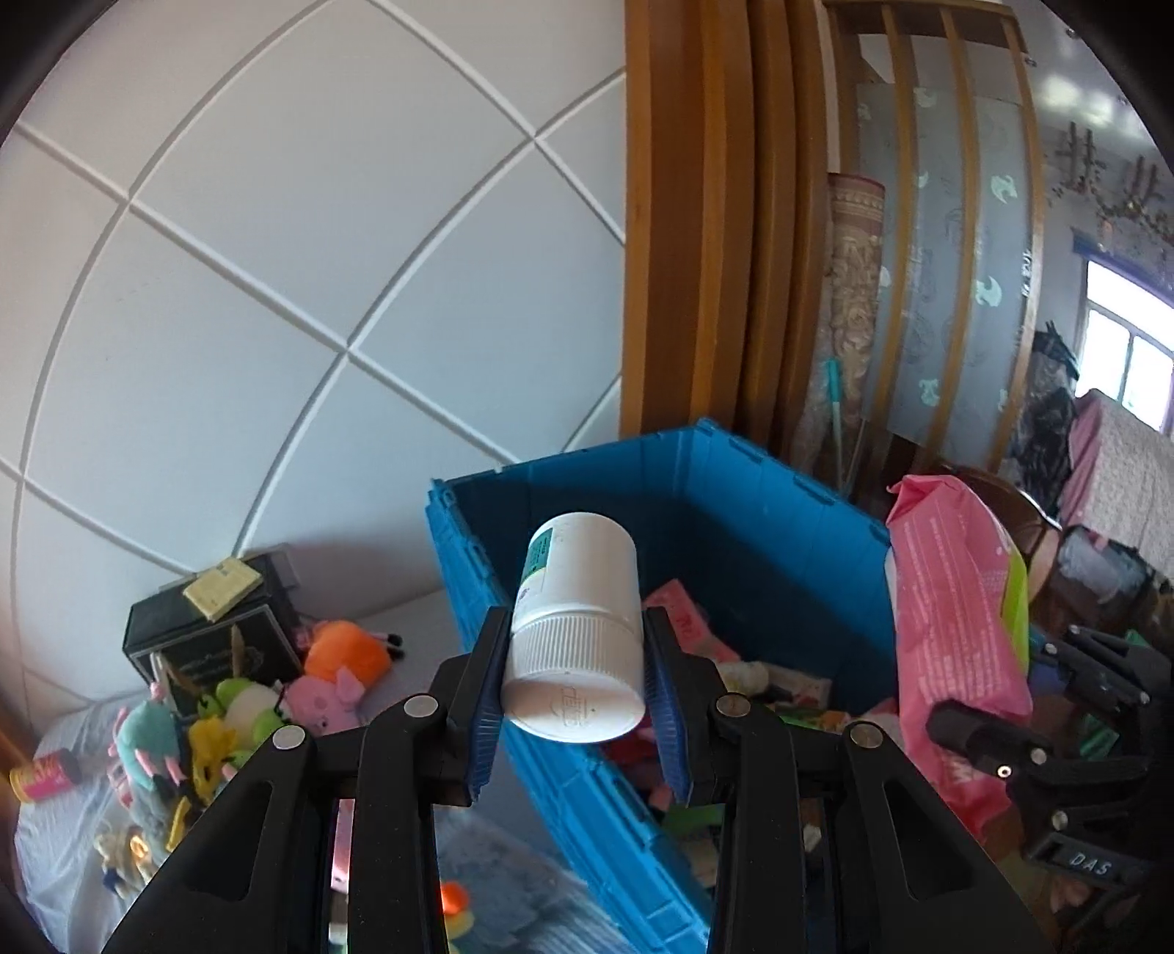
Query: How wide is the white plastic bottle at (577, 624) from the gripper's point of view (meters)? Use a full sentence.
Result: The span of the white plastic bottle at (577, 624) from edge to edge is 0.031 meters.
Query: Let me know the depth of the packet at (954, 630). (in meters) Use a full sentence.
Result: The scene depth at the packet at (954, 630) is 0.105 meters.
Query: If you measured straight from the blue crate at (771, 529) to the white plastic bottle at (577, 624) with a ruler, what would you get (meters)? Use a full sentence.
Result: The straight-line distance between the blue crate at (771, 529) and the white plastic bottle at (577, 624) is 0.527 meters.
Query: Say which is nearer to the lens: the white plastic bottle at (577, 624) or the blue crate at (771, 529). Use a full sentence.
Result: Of the white plastic bottle at (577, 624) and the blue crate at (771, 529), the one in front from the camera's view is the white plastic bottle.
